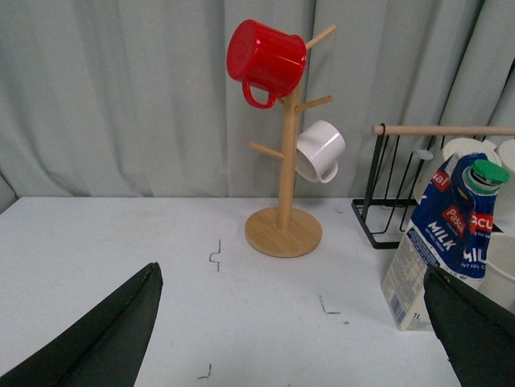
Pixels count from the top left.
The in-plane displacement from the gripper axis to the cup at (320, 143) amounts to 82 mm to the right and 92 mm down.
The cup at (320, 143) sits 380 mm from the gripper's fingertips.
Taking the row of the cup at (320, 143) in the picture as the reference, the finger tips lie below it.
